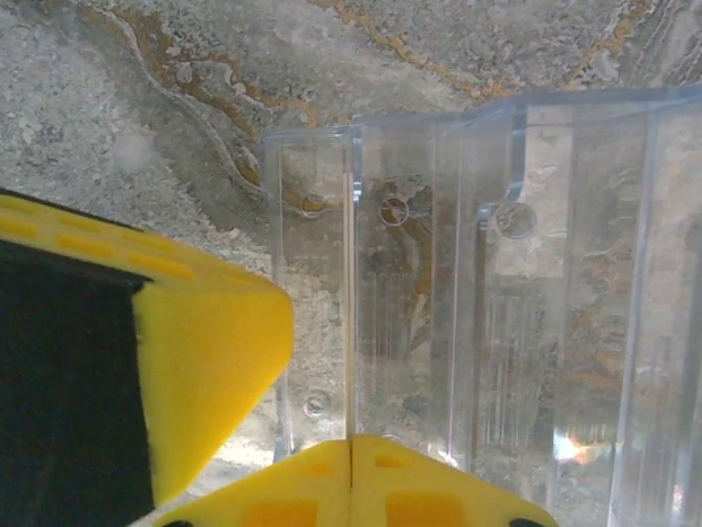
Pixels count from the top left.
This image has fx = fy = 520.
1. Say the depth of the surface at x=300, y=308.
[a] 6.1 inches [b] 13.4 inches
a
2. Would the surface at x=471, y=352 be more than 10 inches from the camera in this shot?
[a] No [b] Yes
a
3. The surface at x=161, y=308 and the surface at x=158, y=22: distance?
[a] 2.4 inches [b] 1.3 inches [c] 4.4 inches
c
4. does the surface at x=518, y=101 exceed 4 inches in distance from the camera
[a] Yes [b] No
a
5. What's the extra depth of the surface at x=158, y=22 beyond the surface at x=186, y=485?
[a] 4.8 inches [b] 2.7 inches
b
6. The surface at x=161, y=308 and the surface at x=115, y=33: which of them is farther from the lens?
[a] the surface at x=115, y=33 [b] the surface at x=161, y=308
a
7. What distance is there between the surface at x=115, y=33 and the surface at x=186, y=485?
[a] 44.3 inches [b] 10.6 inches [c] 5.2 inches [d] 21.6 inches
c
